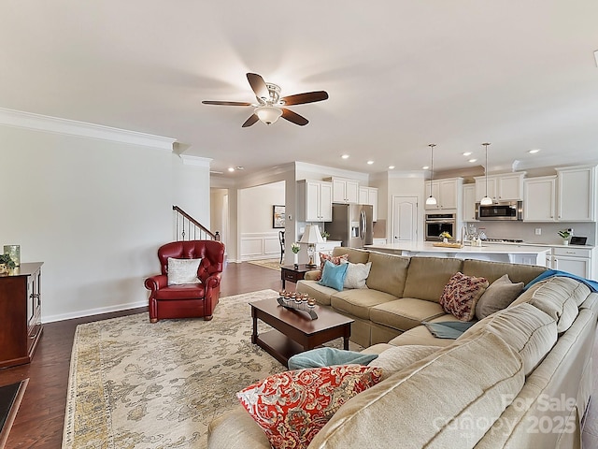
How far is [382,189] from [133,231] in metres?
5.94

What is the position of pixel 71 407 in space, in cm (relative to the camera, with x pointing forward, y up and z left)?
(206, -131, 163)

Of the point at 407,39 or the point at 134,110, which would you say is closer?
the point at 407,39

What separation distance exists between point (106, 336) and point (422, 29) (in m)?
4.25

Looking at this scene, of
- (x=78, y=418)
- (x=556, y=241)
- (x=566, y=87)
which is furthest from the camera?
(x=556, y=241)

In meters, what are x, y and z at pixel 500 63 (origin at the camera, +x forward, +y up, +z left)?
(2.43, 1.36, -1.70)

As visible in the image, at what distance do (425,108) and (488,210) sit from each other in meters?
4.34

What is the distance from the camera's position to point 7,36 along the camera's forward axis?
211cm

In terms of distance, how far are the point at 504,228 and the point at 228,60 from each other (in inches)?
276

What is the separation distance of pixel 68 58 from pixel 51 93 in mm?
932

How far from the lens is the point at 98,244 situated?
4.16 metres

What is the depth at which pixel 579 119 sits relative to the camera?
3732mm

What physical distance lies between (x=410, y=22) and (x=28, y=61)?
3.07 meters

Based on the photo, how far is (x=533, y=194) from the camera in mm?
5988

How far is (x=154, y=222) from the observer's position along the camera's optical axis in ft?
15.2

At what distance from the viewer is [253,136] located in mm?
4531

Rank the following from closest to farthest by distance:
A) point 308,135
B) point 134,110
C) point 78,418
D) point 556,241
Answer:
1. point 78,418
2. point 134,110
3. point 308,135
4. point 556,241

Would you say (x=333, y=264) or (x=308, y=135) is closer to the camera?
(x=333, y=264)

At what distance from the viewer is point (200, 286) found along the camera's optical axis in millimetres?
3881

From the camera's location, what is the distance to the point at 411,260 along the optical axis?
337 centimetres

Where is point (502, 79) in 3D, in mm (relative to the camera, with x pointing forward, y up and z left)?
(2709, 1356, -1908)

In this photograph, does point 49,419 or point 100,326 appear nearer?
point 49,419

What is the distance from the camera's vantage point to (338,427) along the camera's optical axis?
0.61 m
